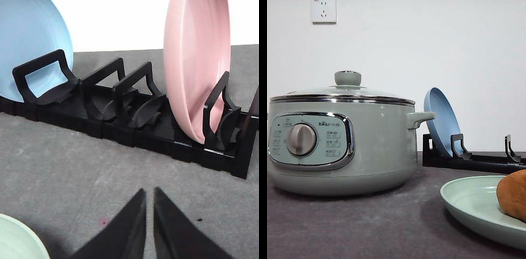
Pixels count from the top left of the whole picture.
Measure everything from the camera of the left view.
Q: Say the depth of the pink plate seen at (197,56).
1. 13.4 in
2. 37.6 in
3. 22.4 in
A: 1
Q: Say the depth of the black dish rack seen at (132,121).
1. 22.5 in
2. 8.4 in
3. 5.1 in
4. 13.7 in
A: 4
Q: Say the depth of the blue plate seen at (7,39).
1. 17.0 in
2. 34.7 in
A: 1
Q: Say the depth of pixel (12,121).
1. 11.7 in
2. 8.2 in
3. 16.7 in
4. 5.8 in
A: 3
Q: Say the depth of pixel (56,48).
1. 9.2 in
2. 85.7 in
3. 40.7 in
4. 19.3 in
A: 4
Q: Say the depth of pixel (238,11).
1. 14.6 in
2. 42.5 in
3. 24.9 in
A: 3
